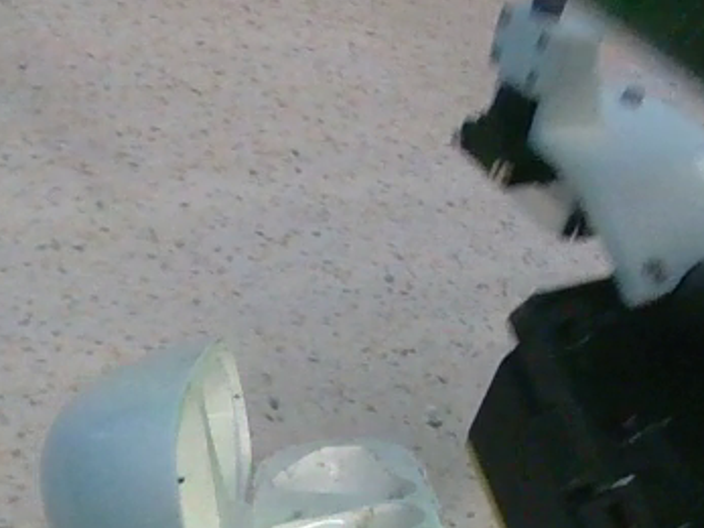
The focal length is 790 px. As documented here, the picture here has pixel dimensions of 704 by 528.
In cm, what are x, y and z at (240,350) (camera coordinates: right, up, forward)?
(-4.4, -3.5, 31.2)

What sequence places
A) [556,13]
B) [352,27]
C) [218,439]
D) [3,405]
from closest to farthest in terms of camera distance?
1. [218,439]
2. [556,13]
3. [3,405]
4. [352,27]

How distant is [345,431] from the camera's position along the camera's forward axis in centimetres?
29.9

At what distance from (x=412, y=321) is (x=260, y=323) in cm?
6.6

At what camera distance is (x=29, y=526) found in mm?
249

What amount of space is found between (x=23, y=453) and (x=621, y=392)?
0.20 meters

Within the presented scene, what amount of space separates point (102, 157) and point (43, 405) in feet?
0.43

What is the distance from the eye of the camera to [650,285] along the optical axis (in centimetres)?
17.0

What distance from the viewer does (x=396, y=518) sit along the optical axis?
3.00 inches

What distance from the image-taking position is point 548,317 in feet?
0.54

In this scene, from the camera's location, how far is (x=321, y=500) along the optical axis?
0.08m

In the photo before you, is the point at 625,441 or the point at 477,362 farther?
the point at 477,362

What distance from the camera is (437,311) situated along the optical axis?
0.35 metres

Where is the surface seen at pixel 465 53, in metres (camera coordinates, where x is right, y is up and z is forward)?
(0.068, 0.124, 0.483)

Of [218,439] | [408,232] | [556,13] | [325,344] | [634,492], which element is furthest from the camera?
[408,232]

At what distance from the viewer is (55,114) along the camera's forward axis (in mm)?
374

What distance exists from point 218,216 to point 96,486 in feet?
0.98

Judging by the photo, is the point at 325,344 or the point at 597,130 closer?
the point at 597,130

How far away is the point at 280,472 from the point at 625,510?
9.9cm

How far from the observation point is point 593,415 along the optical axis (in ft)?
0.52

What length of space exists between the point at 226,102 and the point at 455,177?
12.2 centimetres

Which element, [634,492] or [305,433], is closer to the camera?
[634,492]

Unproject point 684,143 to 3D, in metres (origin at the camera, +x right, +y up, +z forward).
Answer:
(0.083, 0.030, 0.200)
